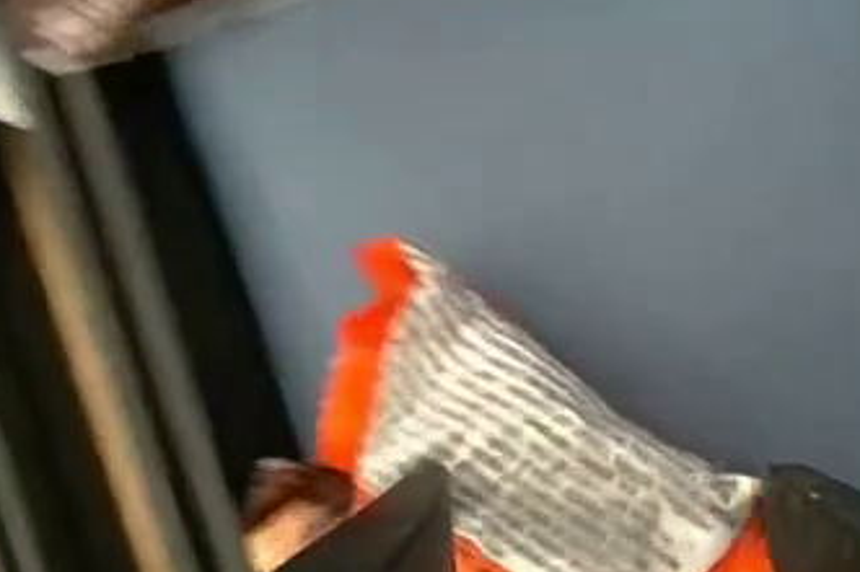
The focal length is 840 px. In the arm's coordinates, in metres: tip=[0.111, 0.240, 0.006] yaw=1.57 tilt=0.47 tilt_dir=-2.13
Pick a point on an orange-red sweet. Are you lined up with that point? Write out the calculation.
Orange-red sweet: at (470, 415)
Where the gripper would land: (606, 516)
Error right in the image ≈ -0.015 m
Error up in the image ≈ 0.014 m
Image right, in the arm's axes = (cos(yaw), sin(yaw)) = (cos(1.57), sin(1.57)) = (0.001, 1.000)
Image up, in the arm's axes = (-sin(yaw), cos(yaw)) = (-1.000, 0.001)
Move = error right × image right + error up × image up = -0.015 × (0.001, 1.000) + 0.014 × (-1.000, 0.001) = (-0.014, -0.015) m
Goal = tip + move = (0.111, 0.240) + (-0.014, -0.015) = (0.097, 0.225) m
Distance to move = √((-0.014)² + (-0.015)²) = 0.021 m
Lined up (within 0.02 m)? 0.021 ≥ 0.02, so no
